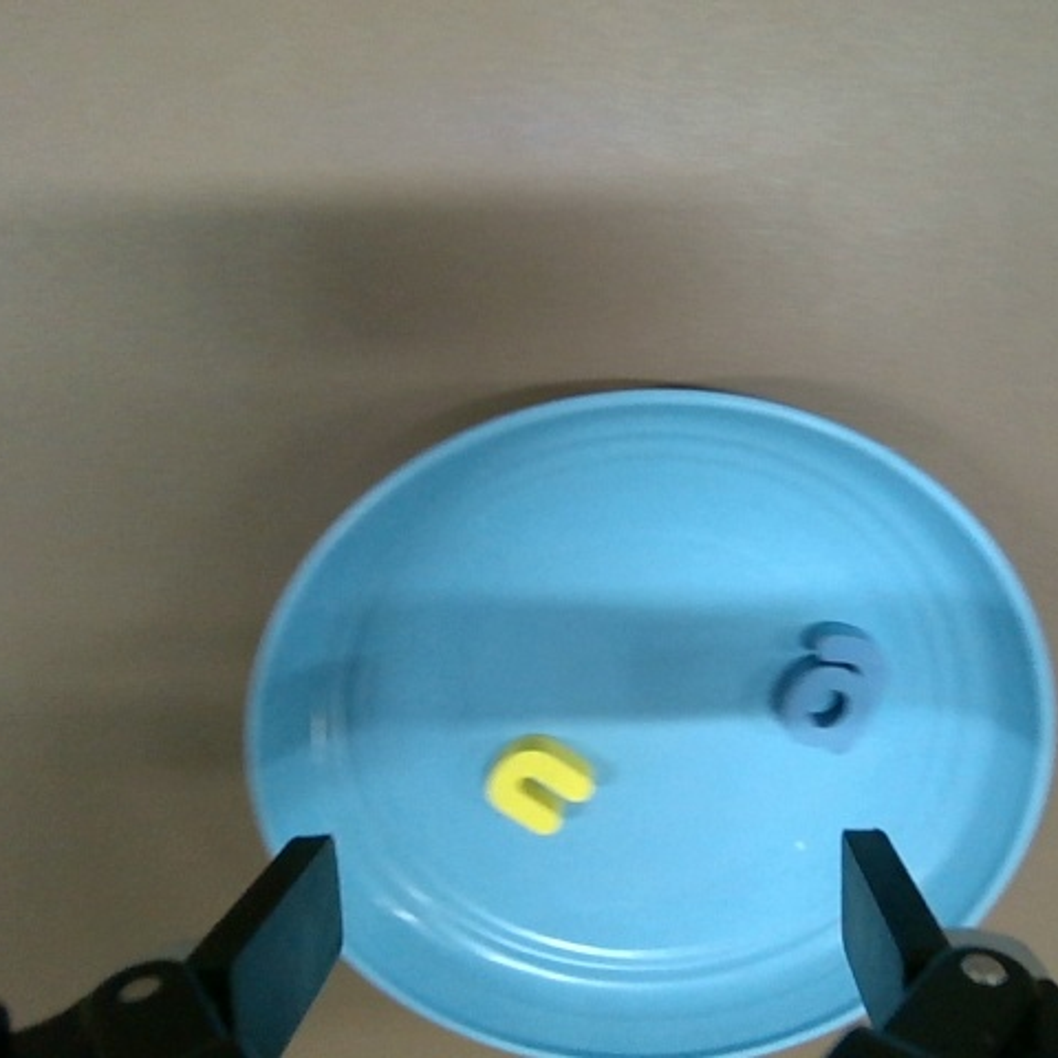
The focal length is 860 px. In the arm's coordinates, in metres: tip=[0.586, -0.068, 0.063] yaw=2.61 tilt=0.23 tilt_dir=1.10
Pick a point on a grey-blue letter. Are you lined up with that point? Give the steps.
Grey-blue letter: at (825, 686)
Spot straight below the gripper: (600, 682)
Gap right in the image ≈ 0.057 m
Gap up in the image ≈ -0.001 m
Image right, in the arm's axes = (cos(yaw), sin(yaw)) = (cos(2.61), sin(2.61)) = (-0.862, 0.507)
Image up, in the arm's axes = (-sin(yaw), cos(yaw)) = (-0.507, -0.862)
Move = gap right × image right + gap up × image up = 0.057 × (-0.862, 0.507) + (-0.001) × (-0.507, -0.862) = (-0.049, 0.030) m
Goal = tip + move = (0.586, -0.068) + (-0.049, 0.030) = (0.537, -0.038) m
Length of the move = √((-0.049)² + 0.030²) = 0.057 m
Lined up (within 0.02 m)? 0.057 ≥ 0.02, so no
